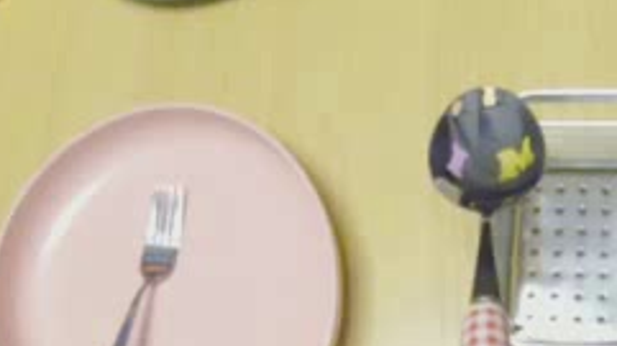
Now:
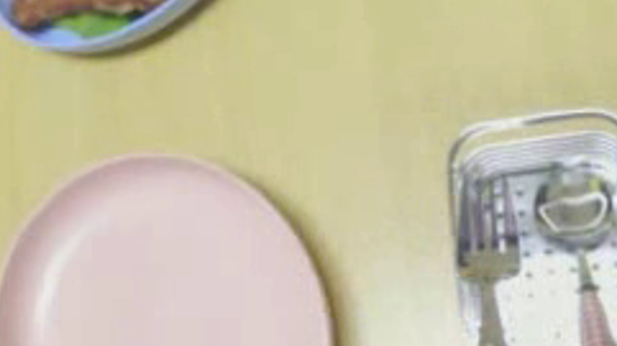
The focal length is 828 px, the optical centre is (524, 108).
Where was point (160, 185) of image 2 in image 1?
[194, 138]
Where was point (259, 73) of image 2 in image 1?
[318, 44]
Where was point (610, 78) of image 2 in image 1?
out of view
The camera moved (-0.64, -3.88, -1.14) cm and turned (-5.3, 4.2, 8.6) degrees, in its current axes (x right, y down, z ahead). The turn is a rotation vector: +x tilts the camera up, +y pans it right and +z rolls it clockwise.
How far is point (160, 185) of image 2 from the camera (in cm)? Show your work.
Match in image 1: (194, 138)
Lens distortion: too large to triangulate
Depth by eye ≈ 41.1 cm
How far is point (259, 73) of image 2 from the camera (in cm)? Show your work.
Match in image 1: (318, 44)
Lens distortion: too large to triangulate
Depth by eye ≈ 45.0 cm
